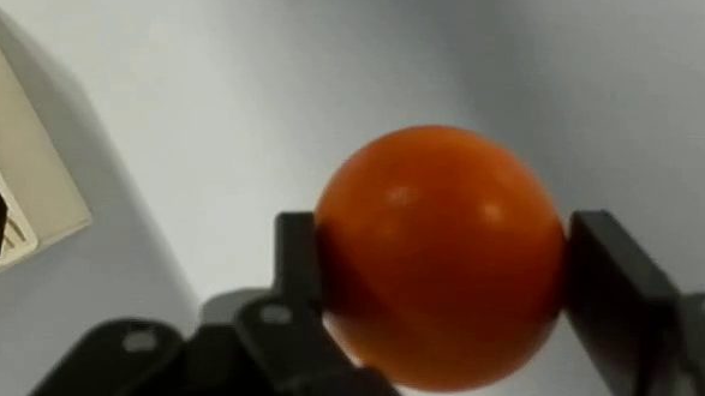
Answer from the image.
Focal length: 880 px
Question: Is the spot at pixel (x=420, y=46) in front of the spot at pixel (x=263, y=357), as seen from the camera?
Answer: no

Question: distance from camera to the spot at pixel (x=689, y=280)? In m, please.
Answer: 0.379

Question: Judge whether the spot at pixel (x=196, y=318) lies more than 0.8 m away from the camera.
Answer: no

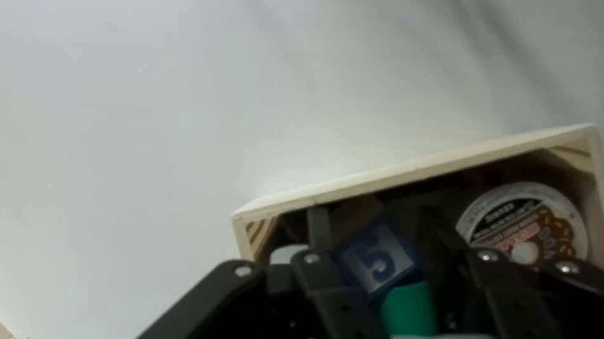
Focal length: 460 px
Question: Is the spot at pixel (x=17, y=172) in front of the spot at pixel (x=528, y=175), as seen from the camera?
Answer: no

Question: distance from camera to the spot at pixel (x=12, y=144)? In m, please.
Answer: 0.232

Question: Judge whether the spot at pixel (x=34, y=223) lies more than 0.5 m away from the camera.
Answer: no

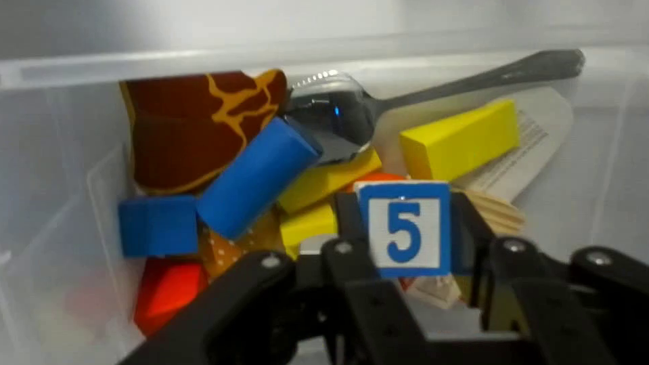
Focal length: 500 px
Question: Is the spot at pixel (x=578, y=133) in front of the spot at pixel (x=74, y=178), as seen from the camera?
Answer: no

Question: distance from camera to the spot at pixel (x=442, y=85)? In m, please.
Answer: 0.265

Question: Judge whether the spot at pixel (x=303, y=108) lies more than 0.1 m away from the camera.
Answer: yes

